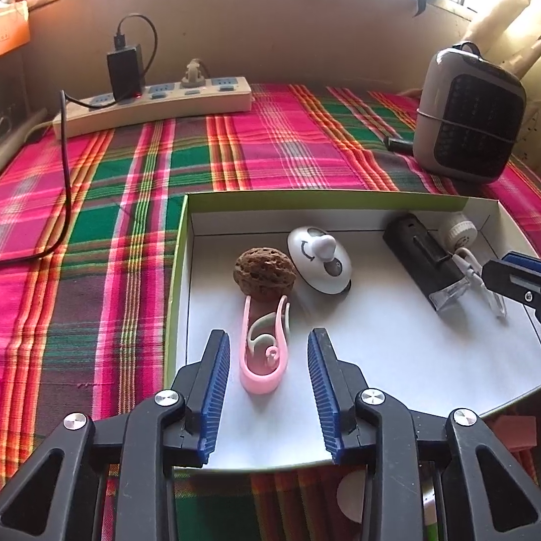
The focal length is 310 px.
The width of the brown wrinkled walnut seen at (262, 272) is 3.2 centimeters.
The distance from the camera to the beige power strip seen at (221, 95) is 32.4 centimeters.
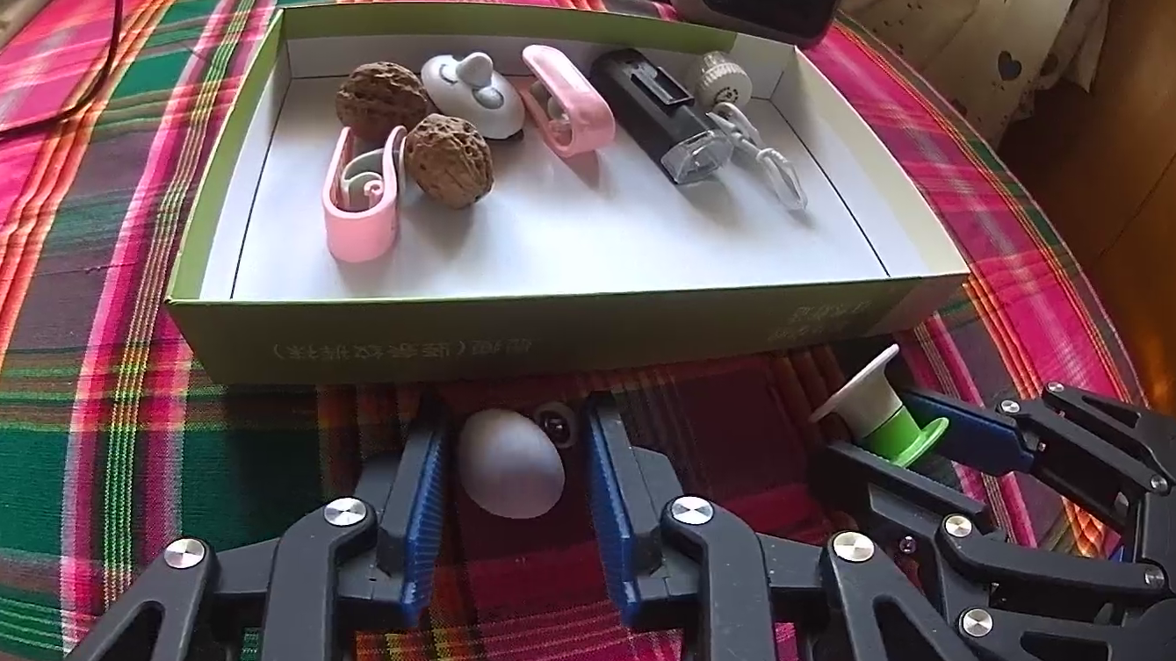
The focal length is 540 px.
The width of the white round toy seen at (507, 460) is 2.1 centimeters.
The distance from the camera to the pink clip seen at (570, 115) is 18.1 centimeters.
